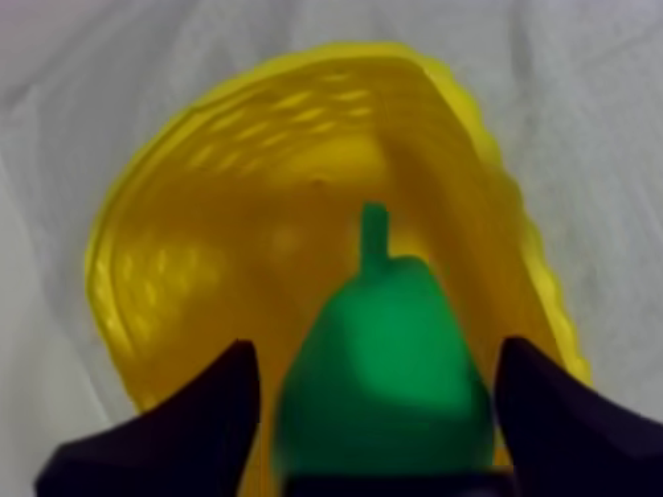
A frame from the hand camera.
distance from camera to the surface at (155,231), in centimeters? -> From where the picture was taken, the surface at (155,231) is about 25.8cm away.
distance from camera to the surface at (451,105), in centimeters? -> From where the picture was taken, the surface at (451,105) is about 17.4cm away.
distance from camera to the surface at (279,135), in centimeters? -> From where the picture was taken, the surface at (279,135) is about 26.2cm away.
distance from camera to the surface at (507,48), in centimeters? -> From where the picture was taken, the surface at (507,48) is about 27.1cm away.
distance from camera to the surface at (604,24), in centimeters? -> From where the picture was taken, the surface at (604,24) is about 24.9cm away.
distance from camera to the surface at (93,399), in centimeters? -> From where the picture was taken, the surface at (93,399) is about 38.8cm away.
